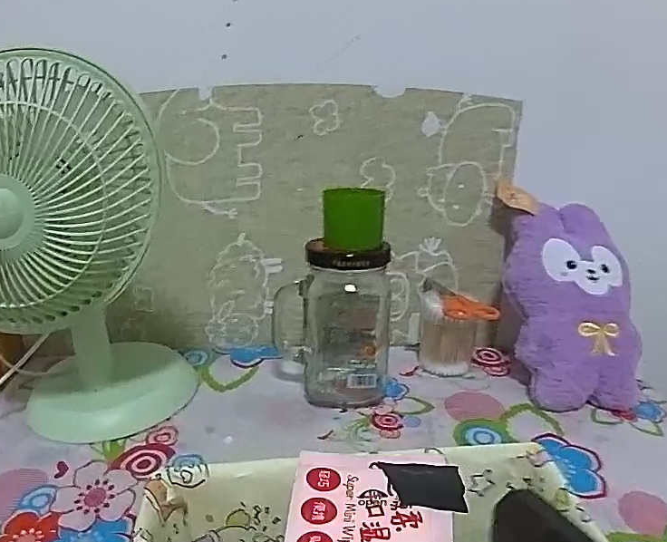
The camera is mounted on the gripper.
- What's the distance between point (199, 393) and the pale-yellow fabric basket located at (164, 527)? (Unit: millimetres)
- Around 297 mm, point to point.
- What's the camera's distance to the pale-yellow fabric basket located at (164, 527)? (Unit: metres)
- Roughly 0.214 m.
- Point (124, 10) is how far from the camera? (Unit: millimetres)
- 507 mm from the camera.
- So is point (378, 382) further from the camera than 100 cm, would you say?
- No
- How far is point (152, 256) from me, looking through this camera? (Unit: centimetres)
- Point (152, 256) sits about 58.3 cm away.
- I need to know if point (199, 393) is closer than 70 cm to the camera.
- Yes
